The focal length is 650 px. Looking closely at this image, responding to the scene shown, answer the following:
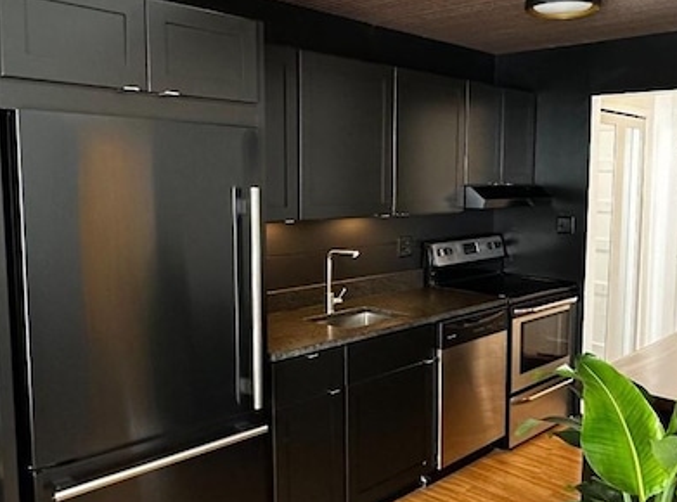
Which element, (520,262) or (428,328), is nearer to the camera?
(428,328)

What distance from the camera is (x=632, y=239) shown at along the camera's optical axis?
466cm

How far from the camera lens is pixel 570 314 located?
414 cm

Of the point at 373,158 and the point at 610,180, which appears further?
the point at 610,180

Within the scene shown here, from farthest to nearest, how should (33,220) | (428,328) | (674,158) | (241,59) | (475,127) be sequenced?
(674,158) > (475,127) > (428,328) > (241,59) > (33,220)

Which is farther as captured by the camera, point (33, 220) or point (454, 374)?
point (454, 374)

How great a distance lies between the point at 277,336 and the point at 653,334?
3453 millimetres

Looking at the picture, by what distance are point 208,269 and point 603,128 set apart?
3048 millimetres

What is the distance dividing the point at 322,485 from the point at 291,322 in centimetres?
76

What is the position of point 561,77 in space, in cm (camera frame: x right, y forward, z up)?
(148, 416, 115)

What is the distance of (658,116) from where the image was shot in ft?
15.3

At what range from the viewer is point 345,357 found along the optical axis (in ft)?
9.57

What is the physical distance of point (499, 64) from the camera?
4.50 m

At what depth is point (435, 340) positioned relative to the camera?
10.9ft

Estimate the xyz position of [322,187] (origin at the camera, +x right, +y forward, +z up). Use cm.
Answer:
(-7, 313, 30)

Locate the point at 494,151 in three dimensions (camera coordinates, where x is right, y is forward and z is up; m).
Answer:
(1.00, 4.07, 0.64)

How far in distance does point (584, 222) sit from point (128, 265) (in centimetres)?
302

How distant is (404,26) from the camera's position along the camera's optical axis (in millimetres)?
3700

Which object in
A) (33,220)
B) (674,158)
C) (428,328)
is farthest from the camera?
(674,158)

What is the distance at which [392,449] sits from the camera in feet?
10.5

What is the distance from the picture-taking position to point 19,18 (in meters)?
1.95

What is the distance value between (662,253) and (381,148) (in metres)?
2.76

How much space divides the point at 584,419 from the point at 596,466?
0.38 ft
